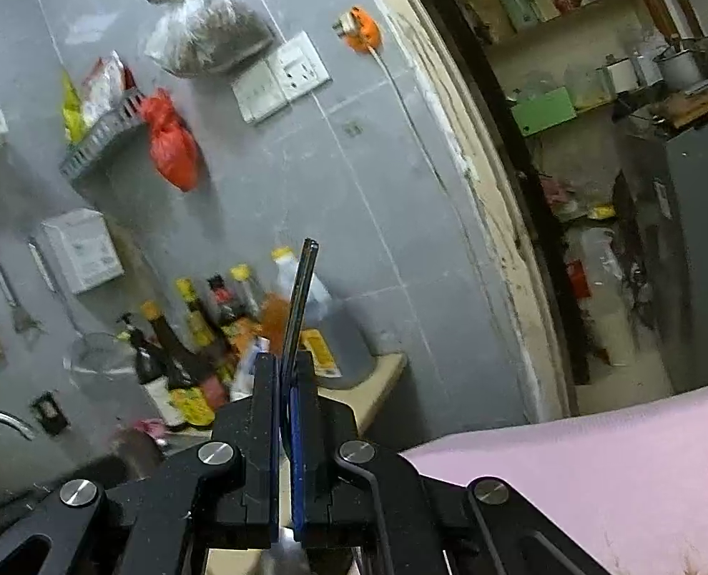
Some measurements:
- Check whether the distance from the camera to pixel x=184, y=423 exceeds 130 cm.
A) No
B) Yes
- A)
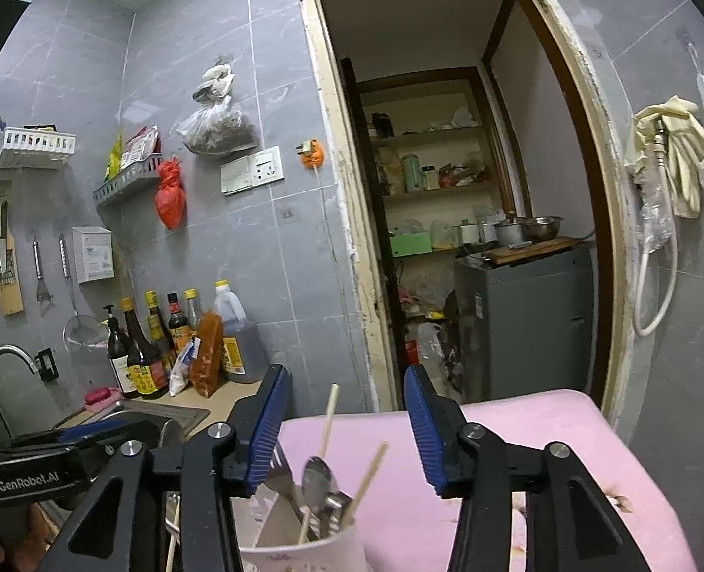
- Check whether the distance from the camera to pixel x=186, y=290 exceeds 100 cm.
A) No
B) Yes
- A)
